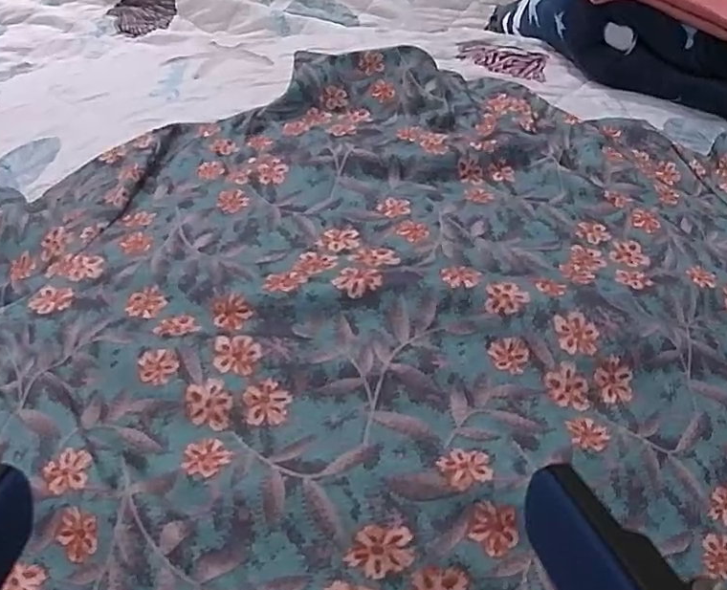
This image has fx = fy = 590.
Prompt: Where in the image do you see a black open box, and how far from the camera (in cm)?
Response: no black open box in this image

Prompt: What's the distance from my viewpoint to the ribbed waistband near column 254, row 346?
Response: not in view

